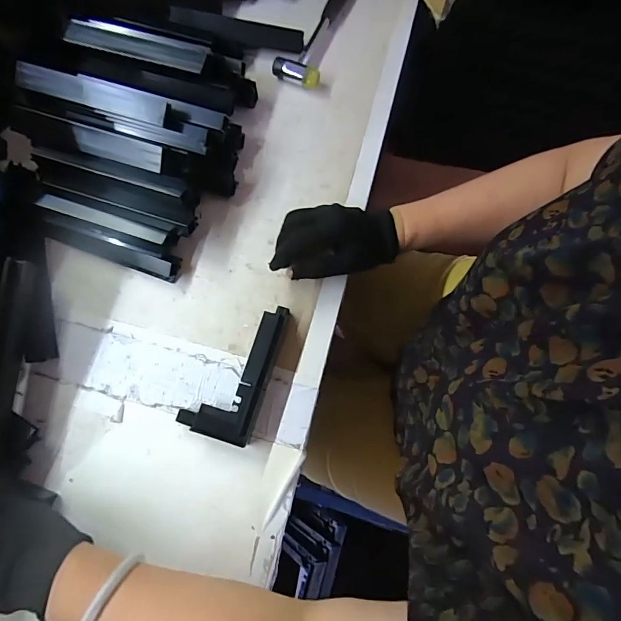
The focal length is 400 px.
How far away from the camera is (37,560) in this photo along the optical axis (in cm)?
34.0

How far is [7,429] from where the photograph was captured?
1.357ft

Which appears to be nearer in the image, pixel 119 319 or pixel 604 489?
pixel 604 489

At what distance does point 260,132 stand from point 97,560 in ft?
1.594

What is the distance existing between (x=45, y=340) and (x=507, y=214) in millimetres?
521

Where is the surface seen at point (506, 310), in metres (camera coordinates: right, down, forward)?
(0.153, 0.000, 0.310)

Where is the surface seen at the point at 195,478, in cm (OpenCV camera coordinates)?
(-12.0, 17.6, 41.4)

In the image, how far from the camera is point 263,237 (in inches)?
18.72

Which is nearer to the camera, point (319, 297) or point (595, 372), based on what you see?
point (595, 372)

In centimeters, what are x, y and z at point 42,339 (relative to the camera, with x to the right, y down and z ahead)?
(-30.0, 3.3, 44.3)

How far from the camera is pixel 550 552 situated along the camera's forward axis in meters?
0.201

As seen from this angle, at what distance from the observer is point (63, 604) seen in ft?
1.019

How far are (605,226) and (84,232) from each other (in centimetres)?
48.4

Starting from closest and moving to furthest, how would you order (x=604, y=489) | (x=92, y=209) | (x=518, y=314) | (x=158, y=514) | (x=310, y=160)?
(x=604, y=489) < (x=518, y=314) < (x=158, y=514) < (x=92, y=209) < (x=310, y=160)

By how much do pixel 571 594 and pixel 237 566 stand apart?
31.3cm

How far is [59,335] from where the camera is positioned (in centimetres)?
45.1

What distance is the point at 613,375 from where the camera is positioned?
0.644ft

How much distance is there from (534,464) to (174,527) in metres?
0.345

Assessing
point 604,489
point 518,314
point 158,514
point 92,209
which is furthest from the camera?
point 92,209

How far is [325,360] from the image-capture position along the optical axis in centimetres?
43.9

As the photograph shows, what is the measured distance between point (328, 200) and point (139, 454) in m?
0.358

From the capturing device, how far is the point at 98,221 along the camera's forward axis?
450 mm

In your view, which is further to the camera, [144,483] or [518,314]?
[144,483]
